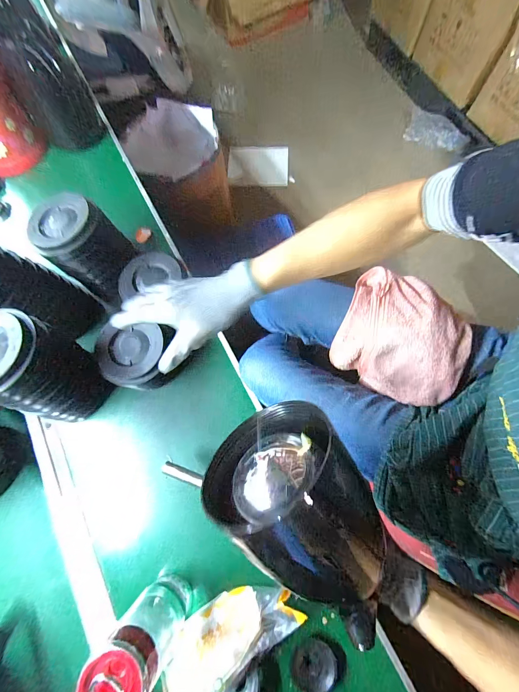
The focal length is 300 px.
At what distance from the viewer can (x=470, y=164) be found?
0.267m

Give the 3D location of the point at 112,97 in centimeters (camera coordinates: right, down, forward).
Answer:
(-61.9, -104.6, 124.4)

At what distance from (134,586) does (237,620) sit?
163mm

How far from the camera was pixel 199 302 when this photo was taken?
0.353 metres

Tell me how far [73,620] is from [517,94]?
2.297m

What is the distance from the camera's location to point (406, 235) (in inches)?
12.97

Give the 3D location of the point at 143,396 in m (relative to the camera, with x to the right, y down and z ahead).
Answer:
(-0.211, 0.093, 0.539)

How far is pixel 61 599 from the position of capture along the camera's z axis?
52.2 centimetres

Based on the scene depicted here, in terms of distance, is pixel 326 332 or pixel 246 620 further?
pixel 326 332

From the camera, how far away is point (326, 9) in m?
1.834

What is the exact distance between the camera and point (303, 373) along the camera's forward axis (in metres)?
0.484

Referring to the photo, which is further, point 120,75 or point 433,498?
point 120,75

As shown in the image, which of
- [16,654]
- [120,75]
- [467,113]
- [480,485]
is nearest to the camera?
[480,485]

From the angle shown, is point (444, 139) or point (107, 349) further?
point (444, 139)

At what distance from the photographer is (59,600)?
0.518 meters

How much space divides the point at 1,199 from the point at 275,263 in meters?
0.733

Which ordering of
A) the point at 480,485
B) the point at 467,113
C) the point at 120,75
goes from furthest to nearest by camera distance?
the point at 467,113 → the point at 120,75 → the point at 480,485

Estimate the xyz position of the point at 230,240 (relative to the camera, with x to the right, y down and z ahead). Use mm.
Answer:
(-126, -465, 1295)

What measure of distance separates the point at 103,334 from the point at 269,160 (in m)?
1.529

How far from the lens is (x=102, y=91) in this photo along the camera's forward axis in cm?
122.4

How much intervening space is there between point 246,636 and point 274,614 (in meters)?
0.042

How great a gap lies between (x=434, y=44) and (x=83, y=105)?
1612 mm

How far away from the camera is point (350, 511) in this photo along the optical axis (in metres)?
0.305
